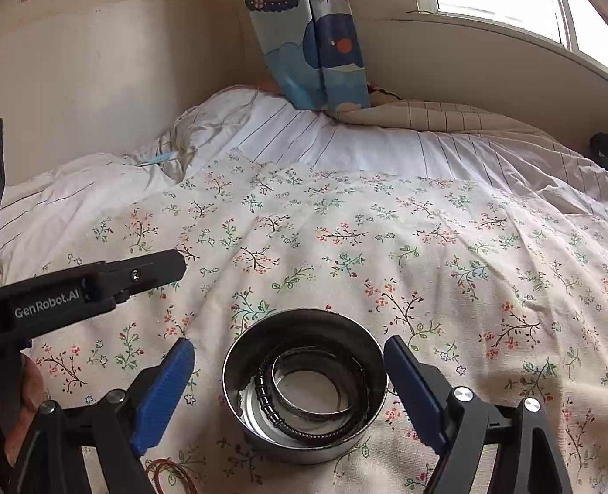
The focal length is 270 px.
From the camera, how far is the point at [282, 102]?
(A) 9.4 inches
(B) 29.0 inches
(C) 50.9 inches
(D) 16.6 inches

(B) 29.0 inches

From the camera, how far is the point at [226, 379]?
(A) 3.0 inches
(B) 5.5 inches

(B) 5.5 inches

From the camera, how far is the point at [204, 76]?
(A) 32.0 inches
(B) 20.7 inches
(C) 13.4 inches

(A) 32.0 inches

From the camera, how far is the point at [443, 169]?
(A) 50.8 inches
(B) 30.6 inches
(C) 11.1 inches
(D) 18.5 inches

(D) 18.5 inches

From the camera, how far is the point at [292, 183]?
(A) 9.9 inches
(B) 5.0 inches
(C) 19.2 inches

(C) 19.2 inches

From the camera, how far is the point at [367, 144]?
(A) 14.0 inches
(B) 8.0 inches
(C) 4.6 inches
(D) 24.5 inches

(D) 24.5 inches

What distance is the point at [184, 145] from the camera at?
(A) 24.4 inches
(B) 42.9 inches

(A) 24.4 inches

